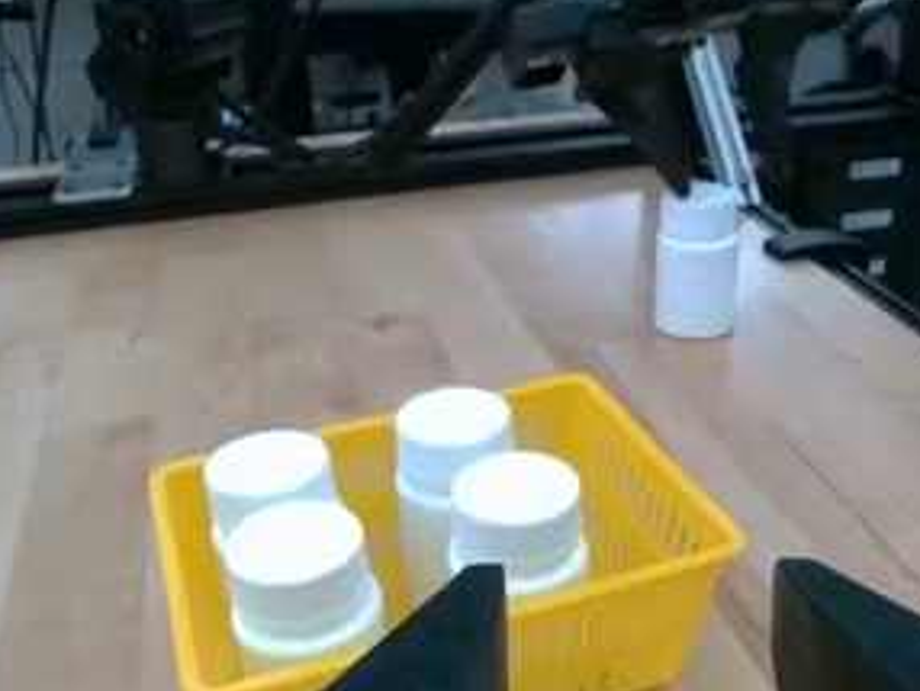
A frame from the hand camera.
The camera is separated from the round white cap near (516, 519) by 27.0 centimetres.
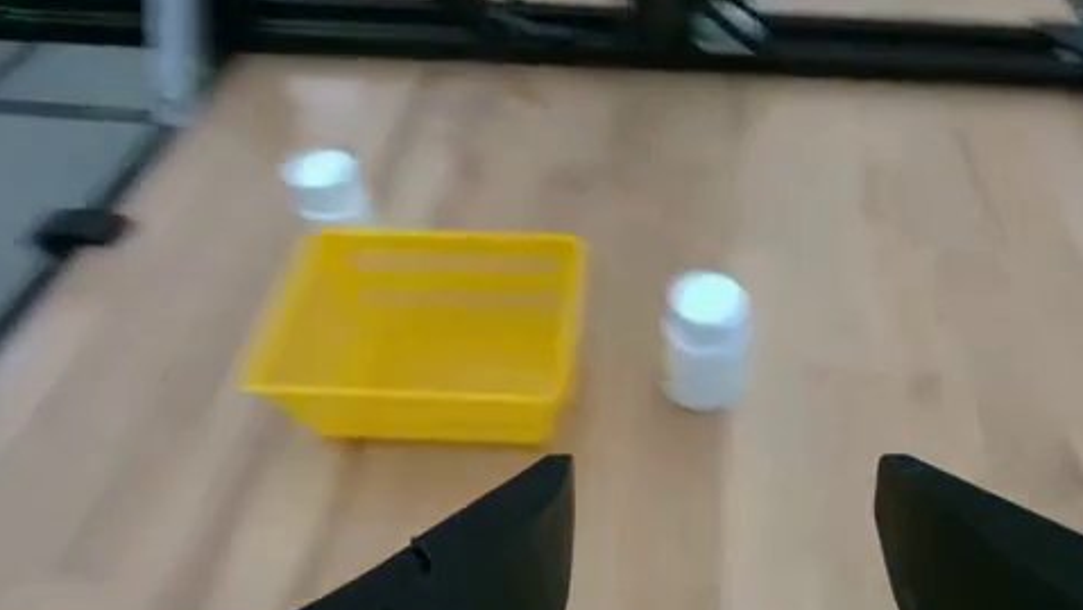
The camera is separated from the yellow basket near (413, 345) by 42.9 centimetres.
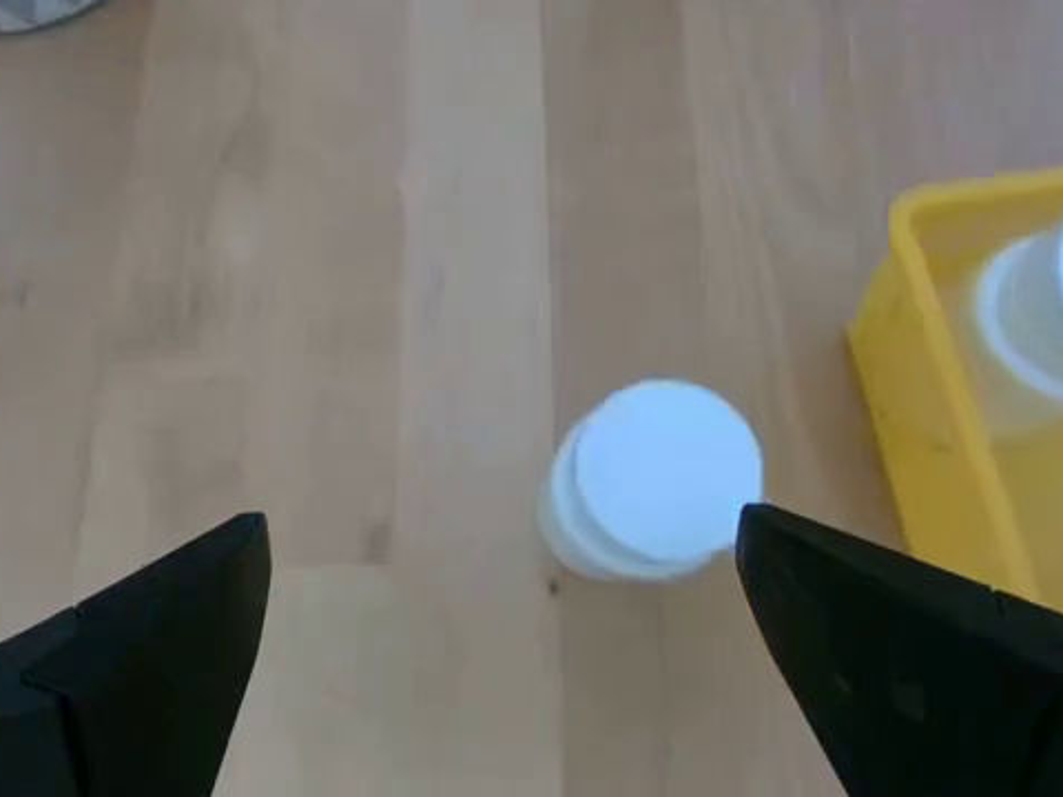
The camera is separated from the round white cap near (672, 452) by 13.1 centimetres.
